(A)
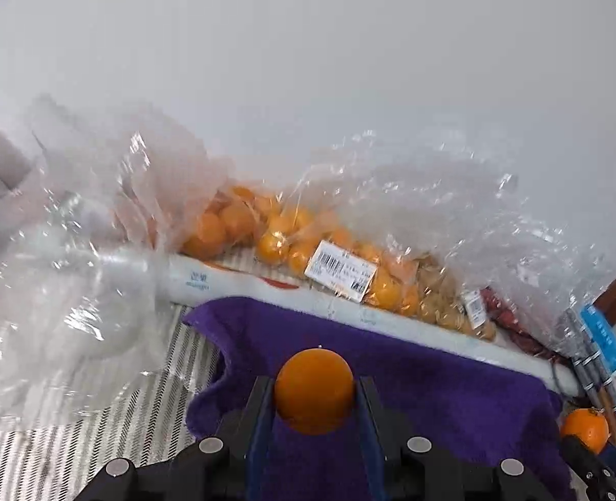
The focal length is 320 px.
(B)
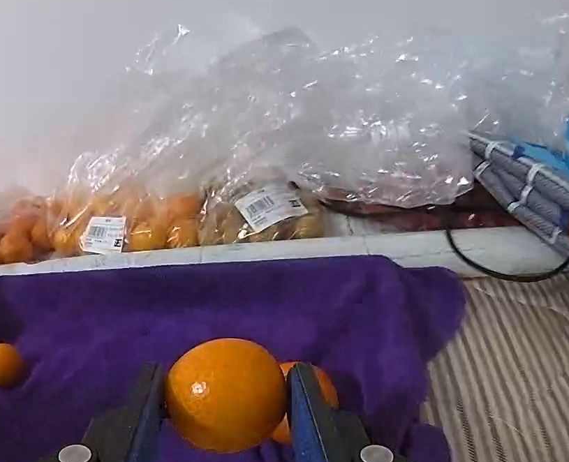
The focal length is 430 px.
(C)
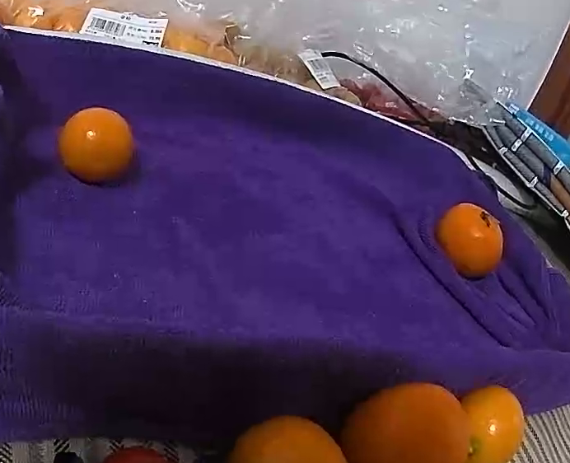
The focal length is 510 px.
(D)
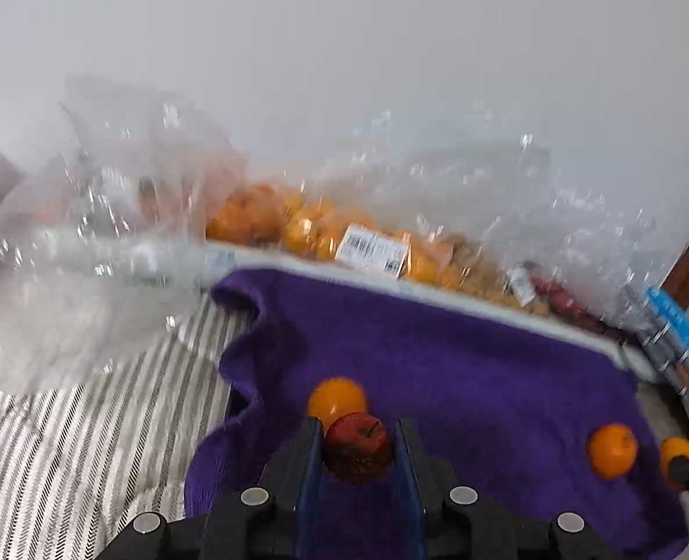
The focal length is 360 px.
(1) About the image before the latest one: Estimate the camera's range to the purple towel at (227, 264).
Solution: 197 mm.
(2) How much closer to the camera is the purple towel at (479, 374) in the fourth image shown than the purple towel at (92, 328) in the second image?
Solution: 51 mm.
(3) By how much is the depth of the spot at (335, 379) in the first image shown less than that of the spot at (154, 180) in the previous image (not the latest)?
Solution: 114 mm.
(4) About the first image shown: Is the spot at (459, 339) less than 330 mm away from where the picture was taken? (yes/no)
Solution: Yes.
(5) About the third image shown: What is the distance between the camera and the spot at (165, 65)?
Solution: 274 mm.
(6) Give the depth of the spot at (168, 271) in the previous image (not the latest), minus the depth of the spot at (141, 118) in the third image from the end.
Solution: -241 mm.
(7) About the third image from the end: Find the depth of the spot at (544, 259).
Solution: 280 mm.
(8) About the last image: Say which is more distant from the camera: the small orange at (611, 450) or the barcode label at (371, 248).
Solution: The barcode label.
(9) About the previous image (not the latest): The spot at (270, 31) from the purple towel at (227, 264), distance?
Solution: 270 mm.
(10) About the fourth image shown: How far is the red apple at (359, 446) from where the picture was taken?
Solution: 104 mm.
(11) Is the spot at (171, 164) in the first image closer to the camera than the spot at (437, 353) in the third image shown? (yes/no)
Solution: No.
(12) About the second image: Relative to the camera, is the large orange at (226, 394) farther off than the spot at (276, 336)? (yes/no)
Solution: No.
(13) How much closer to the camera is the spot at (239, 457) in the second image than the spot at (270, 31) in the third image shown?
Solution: 200 mm.
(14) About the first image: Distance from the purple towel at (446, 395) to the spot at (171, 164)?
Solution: 278 mm.
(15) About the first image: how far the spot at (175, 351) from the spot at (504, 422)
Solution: 294 mm.
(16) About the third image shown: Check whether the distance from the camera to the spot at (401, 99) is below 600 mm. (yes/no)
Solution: Yes.
